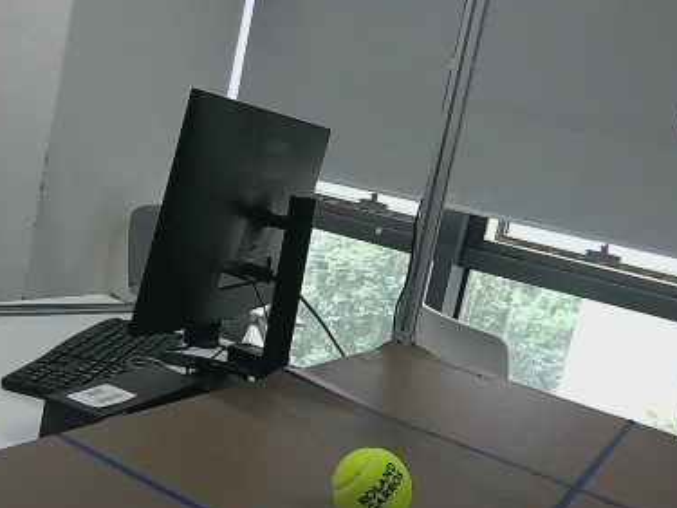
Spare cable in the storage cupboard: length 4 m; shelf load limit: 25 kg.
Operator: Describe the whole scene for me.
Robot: A tilted view shows a brown tabletop marked with blue lines, with a yellow-green ball near the bottom edge. On the left are a black keyboard and a monitor seen from behind. Grey blinds partly cover the windows in the background, with green trees outside and pale chairs nearby.
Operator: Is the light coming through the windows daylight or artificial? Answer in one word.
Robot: Daylight
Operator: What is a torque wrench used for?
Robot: It is used to tighten a bolt or nut to a specific torque.
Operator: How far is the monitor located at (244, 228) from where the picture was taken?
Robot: 124 centimeters.
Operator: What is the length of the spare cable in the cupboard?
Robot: 4 m
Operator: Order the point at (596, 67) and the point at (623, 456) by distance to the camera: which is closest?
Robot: The point at (623, 456).
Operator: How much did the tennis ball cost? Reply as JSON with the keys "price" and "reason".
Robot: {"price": null, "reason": "The photo doesn't show what the ball cost."}
